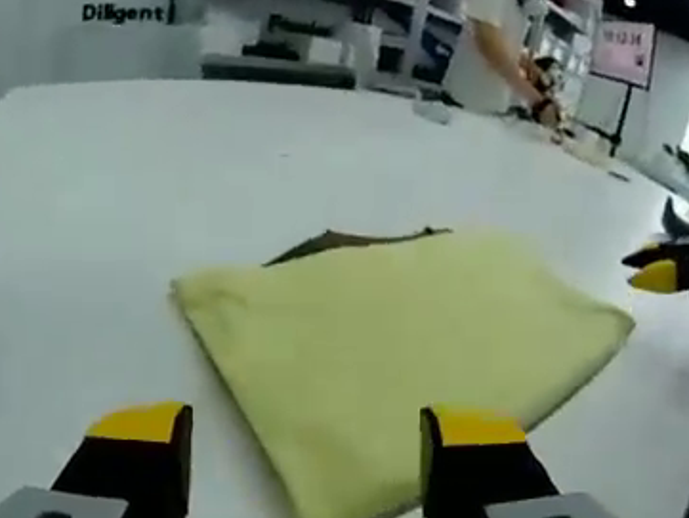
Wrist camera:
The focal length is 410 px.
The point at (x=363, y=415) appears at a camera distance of 0.212 metres.
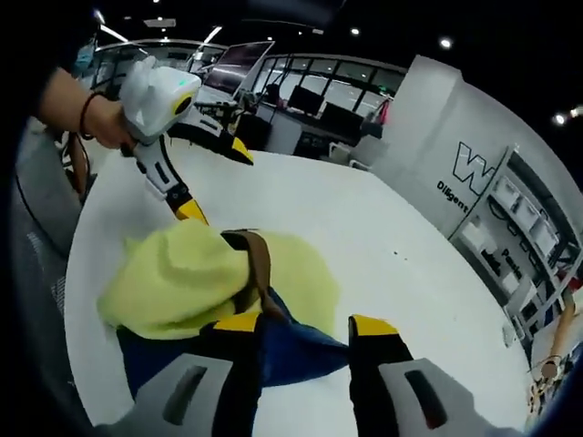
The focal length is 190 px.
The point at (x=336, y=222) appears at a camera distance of 0.405 metres.
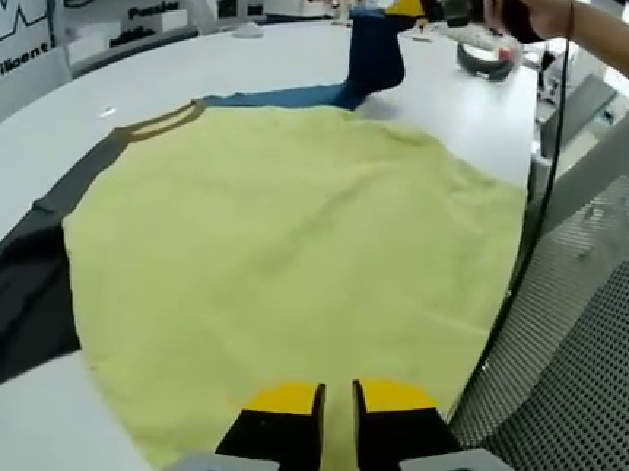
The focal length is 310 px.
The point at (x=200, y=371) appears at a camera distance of 0.138 metres.
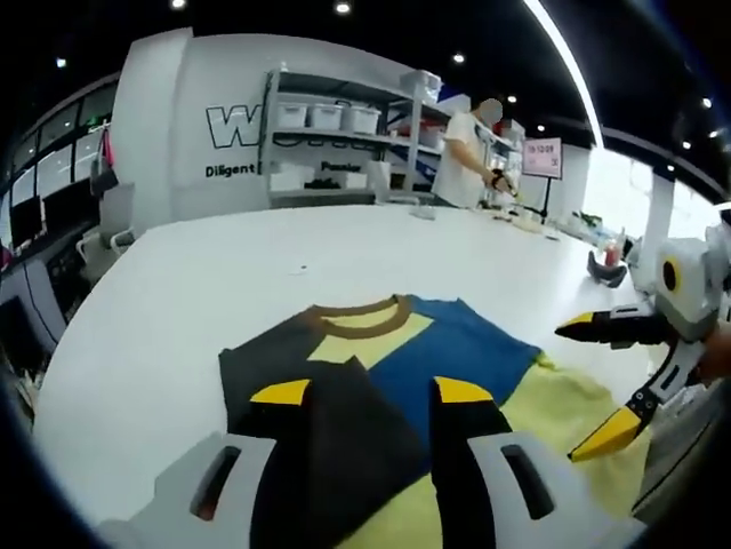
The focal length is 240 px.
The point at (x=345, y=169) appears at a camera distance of 2.725 metres.
